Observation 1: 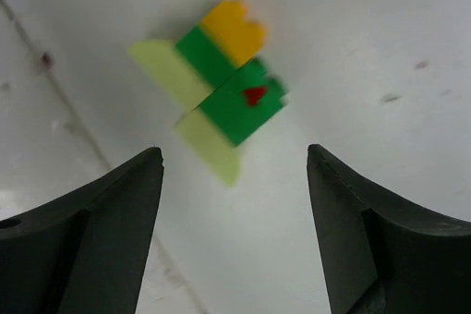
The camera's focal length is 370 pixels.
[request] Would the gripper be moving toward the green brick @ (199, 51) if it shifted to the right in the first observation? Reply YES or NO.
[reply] NO
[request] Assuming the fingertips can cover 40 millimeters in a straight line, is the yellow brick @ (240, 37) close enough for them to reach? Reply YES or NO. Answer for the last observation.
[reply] NO
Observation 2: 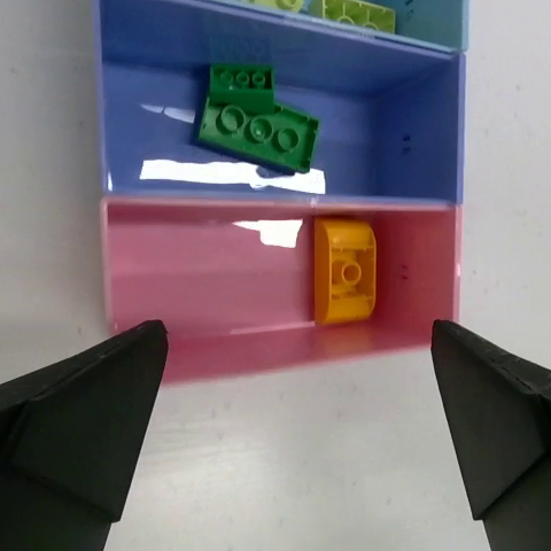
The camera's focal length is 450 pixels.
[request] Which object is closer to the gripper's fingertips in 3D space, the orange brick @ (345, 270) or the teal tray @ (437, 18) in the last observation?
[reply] orange brick
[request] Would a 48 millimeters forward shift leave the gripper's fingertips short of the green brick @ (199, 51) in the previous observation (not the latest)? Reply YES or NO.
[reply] YES
